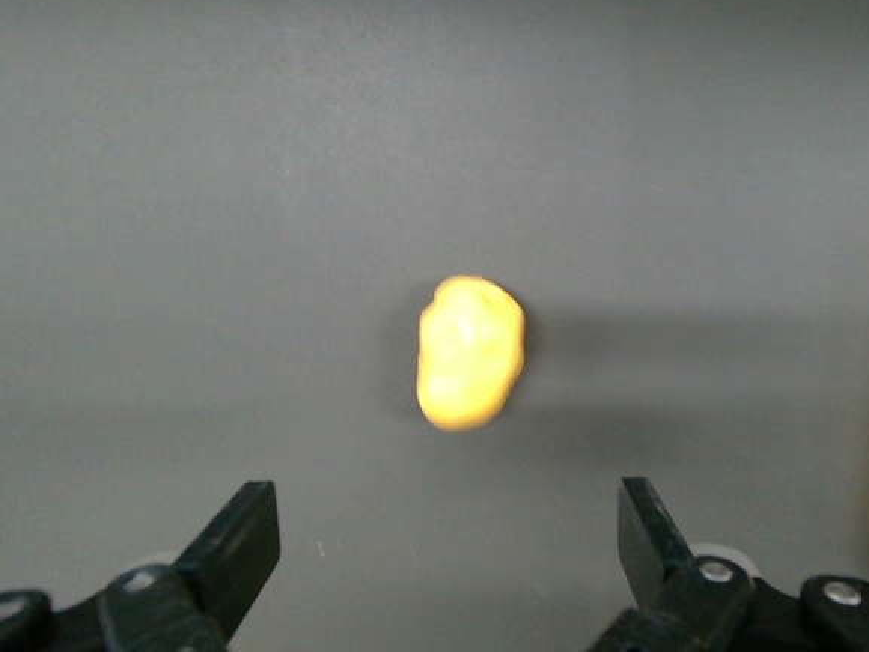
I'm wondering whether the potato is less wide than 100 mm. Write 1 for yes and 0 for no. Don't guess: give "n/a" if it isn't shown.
1
